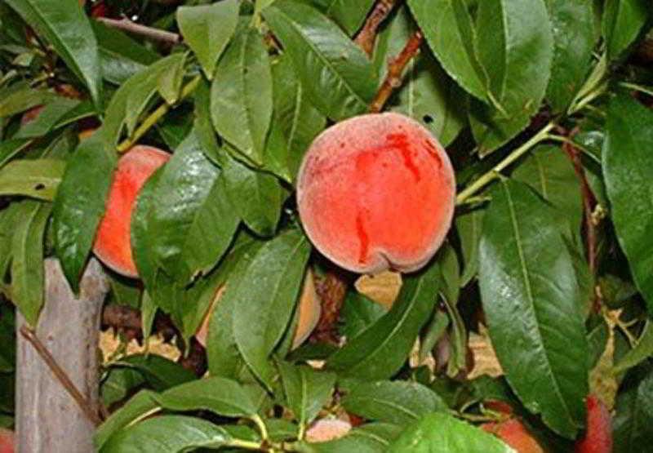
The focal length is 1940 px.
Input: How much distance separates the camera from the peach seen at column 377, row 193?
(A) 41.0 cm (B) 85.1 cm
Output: B
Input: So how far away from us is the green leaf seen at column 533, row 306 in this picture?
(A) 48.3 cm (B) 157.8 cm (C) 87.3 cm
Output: C
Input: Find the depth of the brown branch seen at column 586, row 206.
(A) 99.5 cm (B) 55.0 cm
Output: A
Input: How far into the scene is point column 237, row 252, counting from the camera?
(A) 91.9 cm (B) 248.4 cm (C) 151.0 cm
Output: A
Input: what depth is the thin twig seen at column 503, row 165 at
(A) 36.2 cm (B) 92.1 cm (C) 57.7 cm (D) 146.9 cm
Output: B
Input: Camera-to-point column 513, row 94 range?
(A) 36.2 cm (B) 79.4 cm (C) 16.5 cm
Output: B
